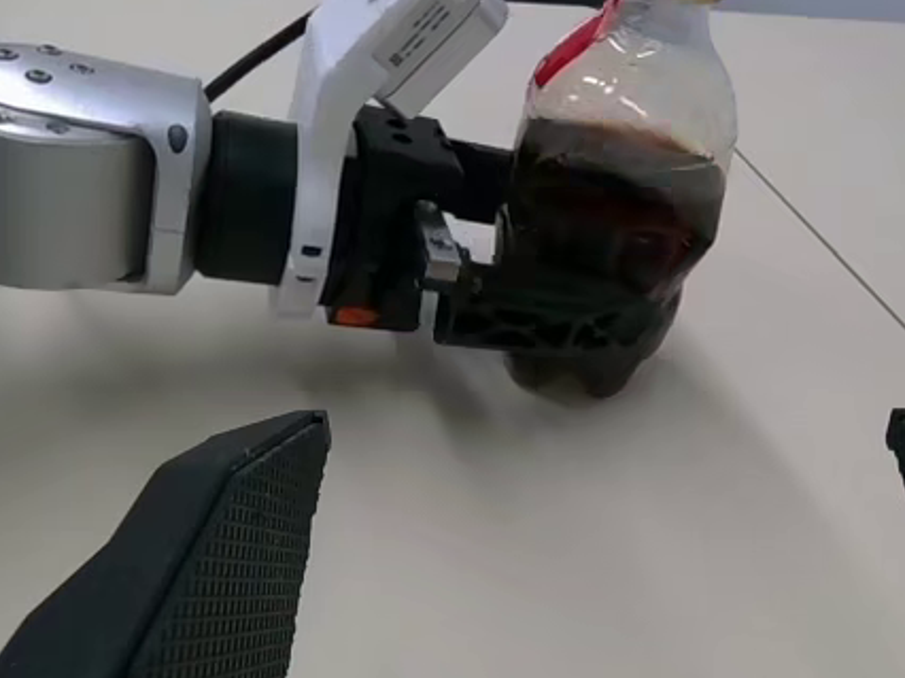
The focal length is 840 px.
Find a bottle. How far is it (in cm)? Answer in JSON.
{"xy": [627, 134], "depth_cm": 25.7}
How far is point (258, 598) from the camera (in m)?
0.079
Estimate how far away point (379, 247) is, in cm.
25.4
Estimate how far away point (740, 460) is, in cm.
30.6
